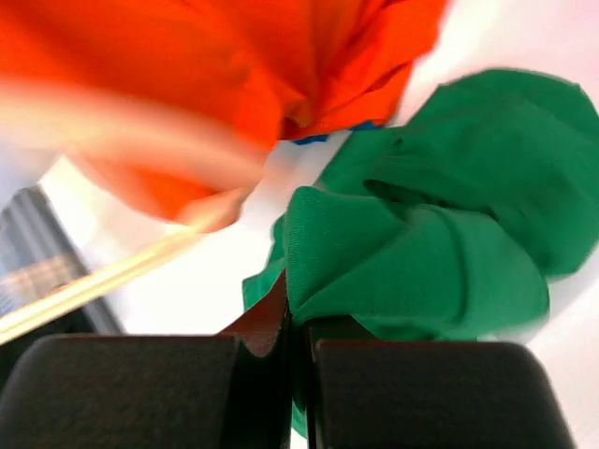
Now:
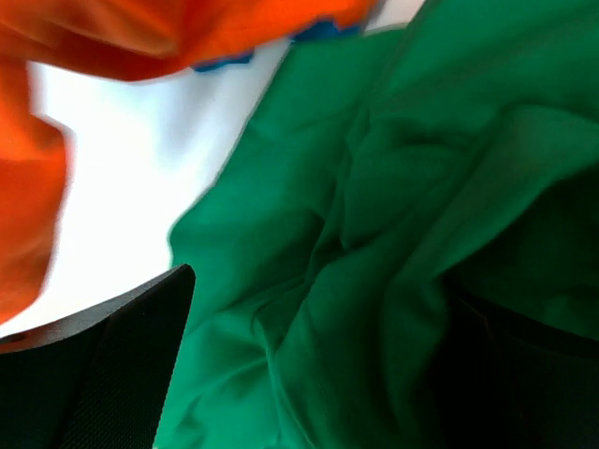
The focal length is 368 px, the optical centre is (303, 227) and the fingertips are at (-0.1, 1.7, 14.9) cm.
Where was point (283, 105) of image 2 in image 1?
[346, 159]
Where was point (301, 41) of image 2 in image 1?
[356, 131]
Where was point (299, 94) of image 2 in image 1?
[354, 154]
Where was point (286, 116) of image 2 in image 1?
[347, 164]
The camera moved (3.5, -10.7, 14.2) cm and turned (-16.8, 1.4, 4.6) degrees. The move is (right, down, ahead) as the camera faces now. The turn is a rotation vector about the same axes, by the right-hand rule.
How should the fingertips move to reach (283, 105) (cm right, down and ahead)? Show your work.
In image 1: (346, 159)
Lens distortion: small
With the camera's turn undone = (346, 159) rotated by (16.8, -1.4, -4.6) degrees = (330, 34)
Shift in y = 34 - 105 = -71 px
Pixels from centre = 34 - 227 = -193 px
Depth = (focal length * move down - pixels from centre * move ahead) / shift = (368 * (-10.7) - (-193) * 14.2) / (-71) = (-3937.6 - (-2740.6)) / (-71) = -1197 / (-71) = 16.9 cm
Right of the camera = (x - centre x) * depth / focal length = (283 - 303) * 16.9 / 368 = -0.9 cm
Down from the camera = (y - centre y) * depth / focal length = (105 - 227) * 16.9 / 368 = -5.6 cm
From the fingertips = (right, down, depth) - fingertips = (-0.9, -5.6, 16.9) - (-0.1, 1.7, 14.9) = (-0.8, -7.3, 2.0) cm
Between the fingers? no
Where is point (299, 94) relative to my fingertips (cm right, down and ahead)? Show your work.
In image 1: (354, 154)
Lens distortion: small
With the camera's turn undone = (354, 154) rotated by (16.8, -1.4, -4.6) degrees = (339, 28)
Shift in y = 28 - 94 = -66 px
Pixels from centre = 28 - 227 = -199 px
Depth = (focal length * move down - pixels from centre * move ahead) / shift = (368 * (-10.7) - (-199) * 14.2) / (-66) = (-3937.6 - (-2825.8)) / (-66) = -1111.8 / (-66) = 16.8 cm
Right of the camera = (x - centre x) * depth / focal length = (299 - 303) * 16.8 / 368 = -0.2 cm
Down from the camera = (y - centre y) * depth / focal length = (94 - 227) * 16.8 / 368 = -6.1 cm
From the fingertips = (right, down, depth) - fingertips = (-0.2, -6.1, 16.8) - (-0.1, 1.7, 14.9) = (-0.1, -7.8, 1.9) cm
Between the fingers? no
